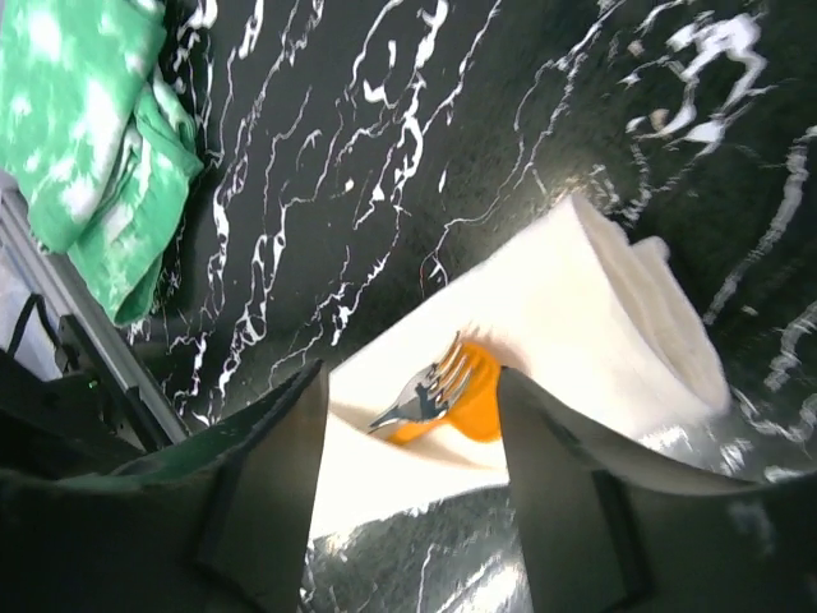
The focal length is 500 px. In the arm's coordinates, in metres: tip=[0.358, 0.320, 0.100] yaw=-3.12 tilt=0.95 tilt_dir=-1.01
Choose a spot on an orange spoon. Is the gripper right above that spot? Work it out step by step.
Orange spoon: at (475, 414)
Where the gripper would land: (489, 351)
Gap right in the image ≈ -0.009 m
Gap up in the image ≈ -0.027 m
Image right, in the arm's axes = (cos(yaw), sin(yaw)) = (cos(-3.12), sin(-3.12)) = (-1.000, -0.022)
Image up, in the arm's axes = (-sin(yaw), cos(yaw)) = (0.022, -1.000)
Move = gap right × image right + gap up × image up = -0.009 × (-1.000, -0.022) + (-0.027) × (0.022, -1.000) = (0.008, 0.027) m
Target = tip + move = (0.358, 0.320) + (0.008, 0.027) = (0.366, 0.347) m
Length of the move = √(0.008² + 0.027²) = 0.028 m
Lined up (within 0.02 m)? 0.028 ≥ 0.02, so no
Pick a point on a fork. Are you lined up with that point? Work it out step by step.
Fork: at (429, 395)
Where the gripper would land: (489, 351)
Gap right in the image ≈ -0.029 m
Gap up in the image ≈ -0.022 m
Image right, in the arm's axes = (cos(yaw), sin(yaw)) = (cos(-3.12), sin(-3.12)) = (-1.000, -0.022)
Image up, in the arm's axes = (-sin(yaw), cos(yaw)) = (0.022, -1.000)
Move = gap right × image right + gap up × image up = -0.029 × (-1.000, -0.022) + (-0.022) × (0.022, -1.000) = (0.029, 0.023) m
Target = tip + move = (0.358, 0.320) + (0.029, 0.023) = (0.387, 0.343) m
Length of the move = √(0.029² + 0.023²) = 0.037 m
Lined up (within 0.02 m)? 0.037 ≥ 0.02, so no
